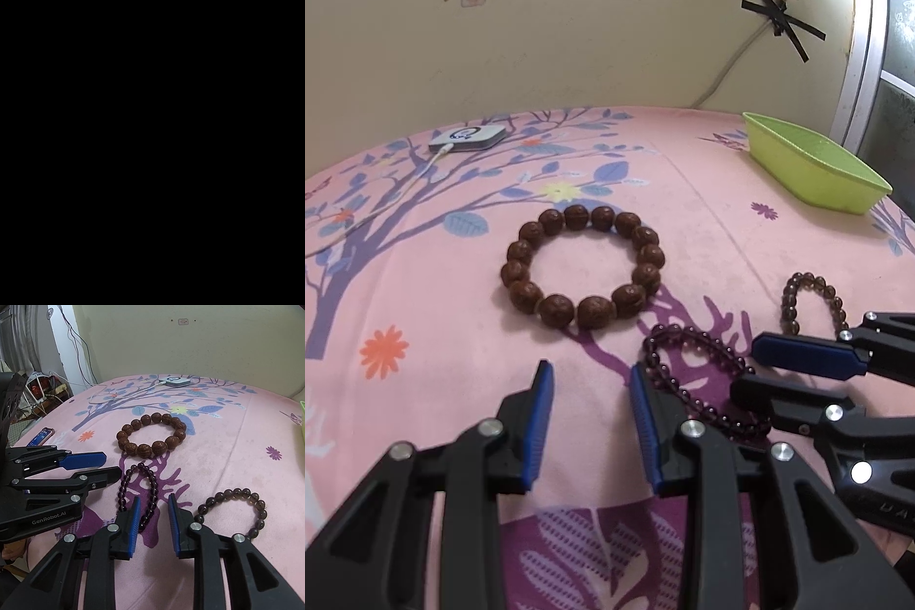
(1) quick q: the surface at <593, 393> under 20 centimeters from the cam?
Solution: yep
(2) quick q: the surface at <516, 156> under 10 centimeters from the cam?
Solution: nope
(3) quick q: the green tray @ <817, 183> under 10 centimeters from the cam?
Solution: nope
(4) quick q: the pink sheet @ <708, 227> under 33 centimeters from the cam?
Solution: yep
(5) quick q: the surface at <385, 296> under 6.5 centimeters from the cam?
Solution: nope
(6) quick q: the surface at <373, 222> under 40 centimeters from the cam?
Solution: yep
